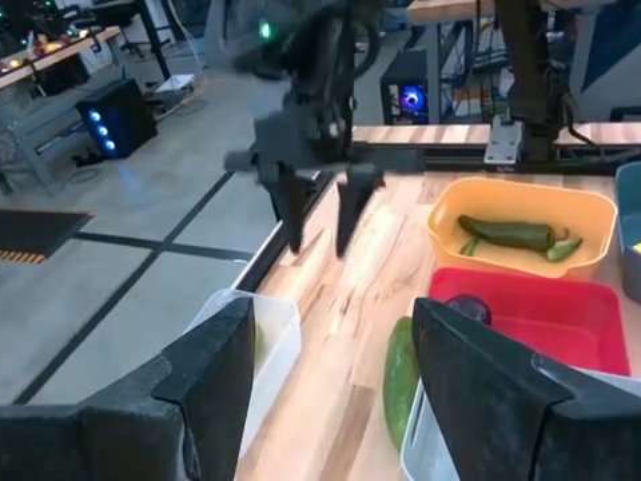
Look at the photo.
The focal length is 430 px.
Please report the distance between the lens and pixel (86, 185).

About 123.4 in.

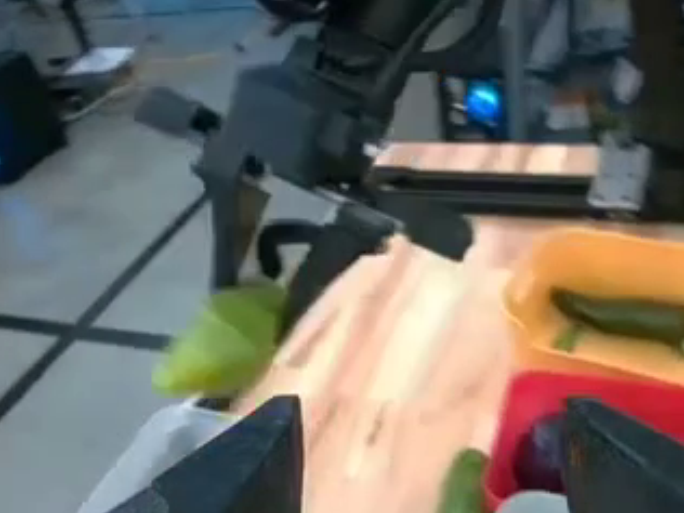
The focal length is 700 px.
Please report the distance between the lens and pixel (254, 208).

About 14.3 in.

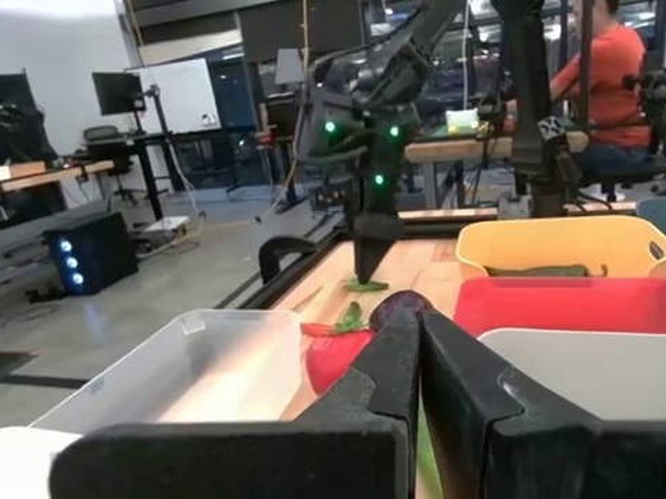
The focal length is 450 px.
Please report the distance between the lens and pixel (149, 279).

About 143.3 in.

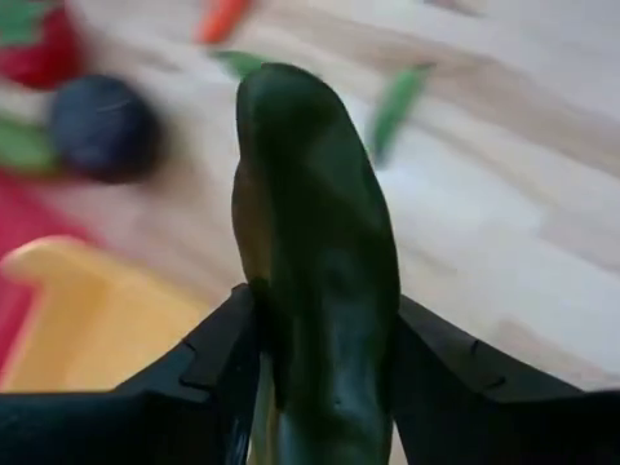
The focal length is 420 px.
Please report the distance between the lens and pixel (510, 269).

About 8.8 in.

